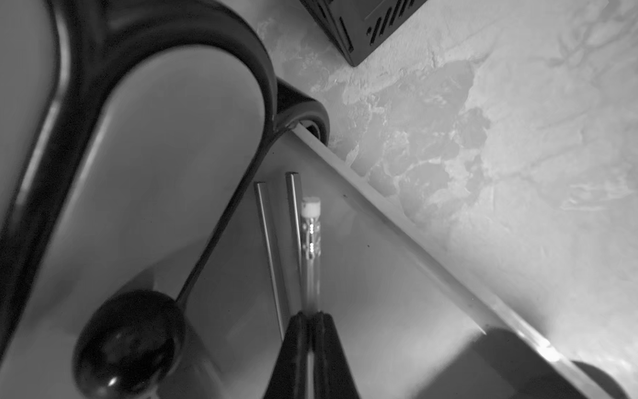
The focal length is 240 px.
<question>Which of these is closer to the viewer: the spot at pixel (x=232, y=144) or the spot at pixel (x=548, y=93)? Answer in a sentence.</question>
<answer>That would be the spot at pixel (x=232, y=144).</answer>
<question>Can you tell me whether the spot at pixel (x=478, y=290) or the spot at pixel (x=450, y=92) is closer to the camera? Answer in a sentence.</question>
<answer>Pretty sure it's the spot at pixel (x=478, y=290).</answer>
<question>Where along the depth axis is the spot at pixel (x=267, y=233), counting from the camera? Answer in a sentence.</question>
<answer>I'd say 14.7 cm.</answer>
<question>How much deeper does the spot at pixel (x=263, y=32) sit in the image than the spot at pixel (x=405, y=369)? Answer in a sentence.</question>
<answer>I'd say 5.0 cm.</answer>
